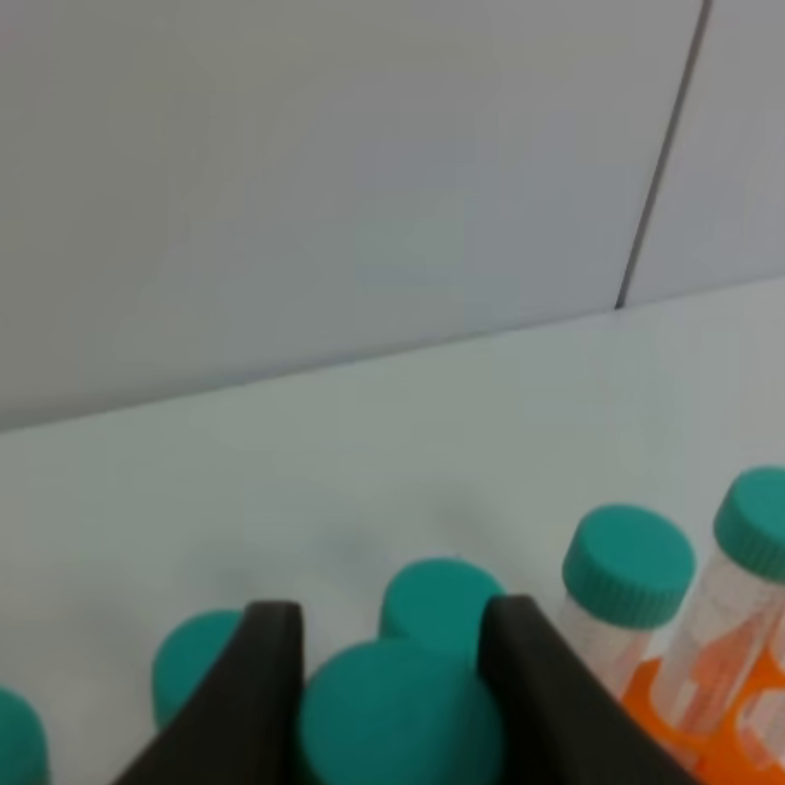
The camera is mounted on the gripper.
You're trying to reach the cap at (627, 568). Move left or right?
right

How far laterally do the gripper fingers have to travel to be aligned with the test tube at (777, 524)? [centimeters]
6.3 cm right

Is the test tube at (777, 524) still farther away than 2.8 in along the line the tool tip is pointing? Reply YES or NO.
NO

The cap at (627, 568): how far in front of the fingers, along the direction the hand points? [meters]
0.031 m

